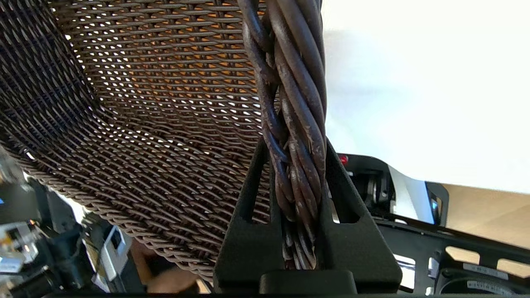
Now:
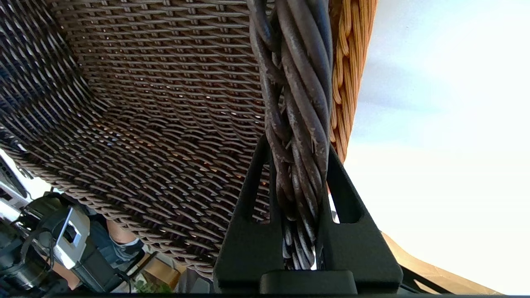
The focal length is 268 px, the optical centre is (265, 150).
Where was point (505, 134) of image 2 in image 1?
[462, 52]
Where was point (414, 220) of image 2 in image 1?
[421, 166]
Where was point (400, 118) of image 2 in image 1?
[377, 68]
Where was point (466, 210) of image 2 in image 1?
[464, 138]
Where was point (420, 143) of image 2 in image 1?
[400, 85]
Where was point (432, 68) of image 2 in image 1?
[386, 20]
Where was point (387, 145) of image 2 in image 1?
[374, 96]
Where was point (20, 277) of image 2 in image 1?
[71, 272]
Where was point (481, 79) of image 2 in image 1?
[423, 14]
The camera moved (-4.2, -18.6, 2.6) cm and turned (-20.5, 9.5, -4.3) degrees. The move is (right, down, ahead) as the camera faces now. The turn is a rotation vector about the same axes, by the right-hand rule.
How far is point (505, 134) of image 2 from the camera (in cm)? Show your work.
In image 1: (462, 52)
Lens distortion: small
Corrected for the turn = (462, 52) rotated by (20.5, -9.5, 4.3) degrees = (442, -42)
Disparity in y = -42 - 134 = -176 px
Pixels from centre = -42 - 150 = -192 px
Depth = (focal length * move down - pixels from centre * move ahead) / disparity = (268 * (-18.6) - (-192) * 2.6) / (-176) = (-4984.8 - (-499.2)) / (-176) = -4485.6 / (-176) = 25.5 cm
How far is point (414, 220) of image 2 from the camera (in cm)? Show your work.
In image 1: (421, 166)
Lens distortion: small
Corrected for the turn = (421, 166) rotated by (20.5, -9.5, 4.3) degrees = (372, 80)
Disparity in y = 80 - 220 = -140 px
Pixels from centre = 80 - 150 = -70 px
Depth = (focal length * move down - pixels from centre * move ahead) / disparity = (268 * (-18.6) - (-70) * 2.6) / (-140) = (-4984.8 - (-182)) / (-140) = -4802.8 / (-140) = 34.3 cm
